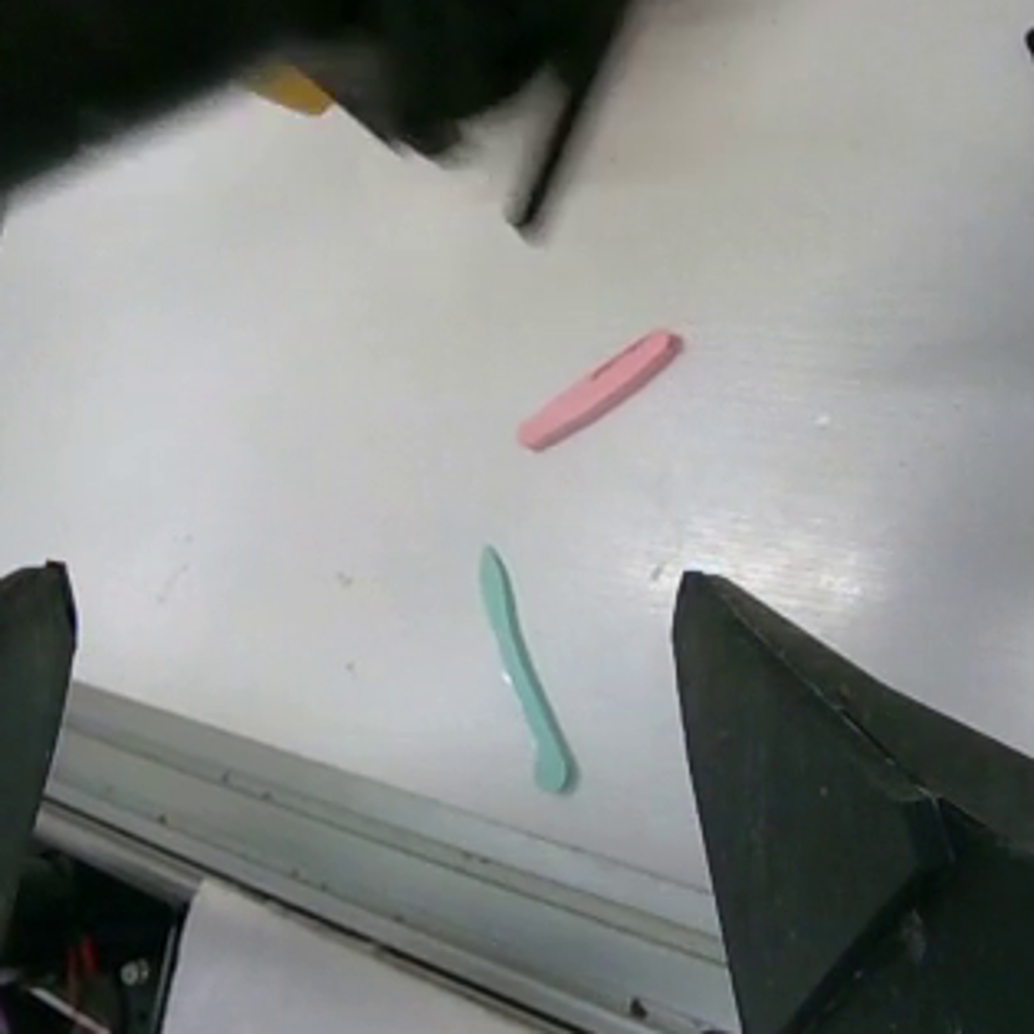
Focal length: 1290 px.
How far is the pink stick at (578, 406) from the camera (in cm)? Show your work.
Physical size ≈ 7.8 cm
Edges: (524, 445), (677, 336)
Size in pixels = sqrt((677 - 524)^2 + (445 - 336)^2) = 188 px
Depth = focal length * physical size / size in pixels = 1290 * 7.8 / 188 = 53.5 cm
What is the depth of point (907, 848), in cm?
7.9
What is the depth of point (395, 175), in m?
0.631
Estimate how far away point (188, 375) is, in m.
0.705
